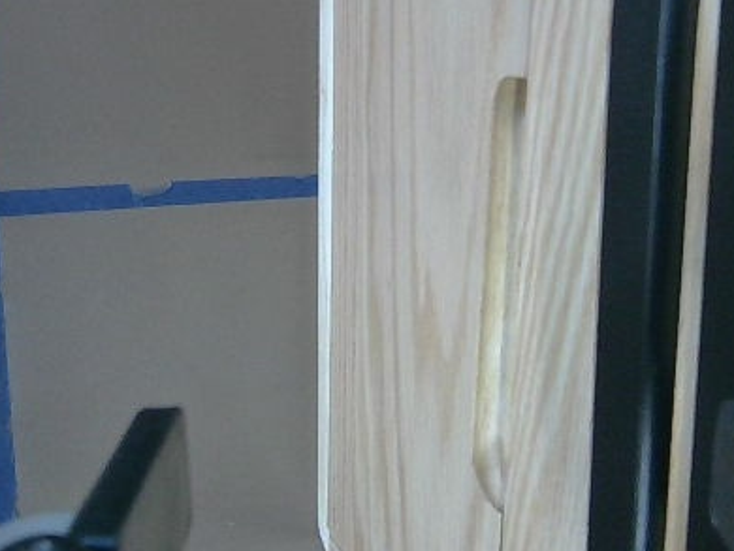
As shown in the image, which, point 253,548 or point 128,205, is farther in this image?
point 253,548

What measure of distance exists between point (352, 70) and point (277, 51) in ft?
0.143

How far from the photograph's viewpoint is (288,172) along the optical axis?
1.208ft

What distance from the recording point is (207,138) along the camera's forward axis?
1.150 ft

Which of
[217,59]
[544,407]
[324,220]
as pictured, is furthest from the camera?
[324,220]

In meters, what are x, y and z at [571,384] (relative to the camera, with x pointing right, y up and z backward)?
(0.050, -0.027, -0.217)

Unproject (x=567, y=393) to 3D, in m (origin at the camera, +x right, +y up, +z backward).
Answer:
(0.050, -0.029, -0.219)

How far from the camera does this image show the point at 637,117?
12.9 centimetres

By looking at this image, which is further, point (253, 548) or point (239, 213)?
point (253, 548)

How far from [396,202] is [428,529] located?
11.1 centimetres

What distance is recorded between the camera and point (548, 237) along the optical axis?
218 millimetres

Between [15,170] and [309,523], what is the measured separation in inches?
8.18

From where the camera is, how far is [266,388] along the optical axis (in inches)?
15.41

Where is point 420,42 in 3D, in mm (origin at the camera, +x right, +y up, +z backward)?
(17, 73, -272)

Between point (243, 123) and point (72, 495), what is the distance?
0.553ft

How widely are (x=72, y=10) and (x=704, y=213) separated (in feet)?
0.815

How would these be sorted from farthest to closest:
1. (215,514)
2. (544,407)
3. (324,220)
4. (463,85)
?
(215,514) → (324,220) → (463,85) → (544,407)

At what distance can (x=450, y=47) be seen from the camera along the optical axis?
254 millimetres

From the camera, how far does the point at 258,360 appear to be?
386 mm

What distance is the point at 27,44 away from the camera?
0.316 m

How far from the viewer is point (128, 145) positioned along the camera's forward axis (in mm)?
340

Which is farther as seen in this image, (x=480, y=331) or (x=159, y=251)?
(x=159, y=251)

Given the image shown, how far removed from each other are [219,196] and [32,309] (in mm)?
83
